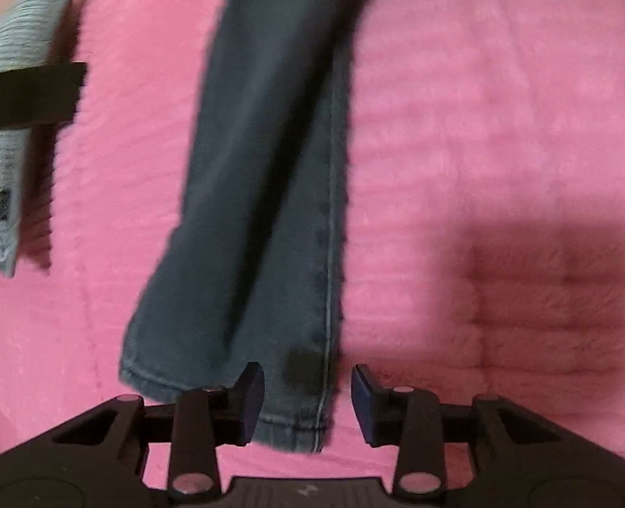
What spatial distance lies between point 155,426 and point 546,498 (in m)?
0.092

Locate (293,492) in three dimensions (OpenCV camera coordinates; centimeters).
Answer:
(-0.3, 4.1, 5.8)

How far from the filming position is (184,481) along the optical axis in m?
0.060

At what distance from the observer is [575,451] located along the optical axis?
0.060 metres

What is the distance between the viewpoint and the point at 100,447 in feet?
0.214

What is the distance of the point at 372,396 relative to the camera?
101 millimetres

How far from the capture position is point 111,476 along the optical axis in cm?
5.7

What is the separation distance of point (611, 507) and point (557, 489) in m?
0.012

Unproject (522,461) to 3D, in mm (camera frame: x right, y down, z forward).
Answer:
(42, 40, 60)

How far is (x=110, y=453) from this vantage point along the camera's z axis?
0.212 feet

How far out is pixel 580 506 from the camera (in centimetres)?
4.4

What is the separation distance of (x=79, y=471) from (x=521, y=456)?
8.8cm

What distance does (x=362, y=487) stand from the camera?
0.059 metres

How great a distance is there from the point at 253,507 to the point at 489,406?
0.064 meters

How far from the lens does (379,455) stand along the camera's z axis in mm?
146

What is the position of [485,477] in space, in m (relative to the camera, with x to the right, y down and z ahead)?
(0.032, 0.040, 0.058)
